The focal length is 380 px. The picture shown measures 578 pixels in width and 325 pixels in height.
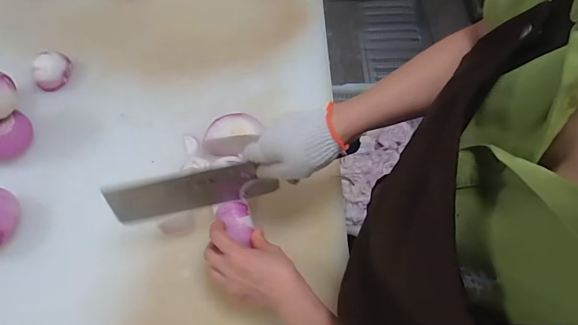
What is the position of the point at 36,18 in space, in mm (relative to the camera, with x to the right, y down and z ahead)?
(-492, -282, 749)

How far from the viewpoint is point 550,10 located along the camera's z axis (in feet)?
0.772

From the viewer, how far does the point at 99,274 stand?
53.5cm

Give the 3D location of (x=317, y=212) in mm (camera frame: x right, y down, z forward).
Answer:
(43, 73, 565)

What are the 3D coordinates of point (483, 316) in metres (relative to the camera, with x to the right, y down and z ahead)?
(0.105, 0.083, 0.207)

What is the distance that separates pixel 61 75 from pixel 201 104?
24.3 centimetres

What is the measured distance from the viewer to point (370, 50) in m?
1.753

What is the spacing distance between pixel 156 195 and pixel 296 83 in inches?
12.45

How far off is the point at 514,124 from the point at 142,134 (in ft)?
1.795

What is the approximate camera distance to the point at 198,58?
69.3 centimetres

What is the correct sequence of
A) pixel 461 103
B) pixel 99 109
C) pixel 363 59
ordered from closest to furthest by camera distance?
pixel 461 103
pixel 99 109
pixel 363 59

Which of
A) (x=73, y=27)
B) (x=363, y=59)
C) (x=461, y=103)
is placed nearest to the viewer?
(x=461, y=103)

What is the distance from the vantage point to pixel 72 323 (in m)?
0.508

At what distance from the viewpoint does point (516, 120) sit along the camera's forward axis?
9.24 inches

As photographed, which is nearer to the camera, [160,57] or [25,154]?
[25,154]

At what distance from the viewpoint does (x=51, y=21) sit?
740 mm

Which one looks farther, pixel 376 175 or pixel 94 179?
pixel 376 175

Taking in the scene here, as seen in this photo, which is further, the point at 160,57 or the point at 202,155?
the point at 160,57

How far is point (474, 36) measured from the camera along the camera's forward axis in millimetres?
405

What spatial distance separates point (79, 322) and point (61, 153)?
25.8 centimetres

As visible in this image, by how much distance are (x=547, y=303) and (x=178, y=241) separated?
0.451m

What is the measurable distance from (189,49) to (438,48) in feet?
1.482

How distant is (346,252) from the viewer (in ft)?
1.798
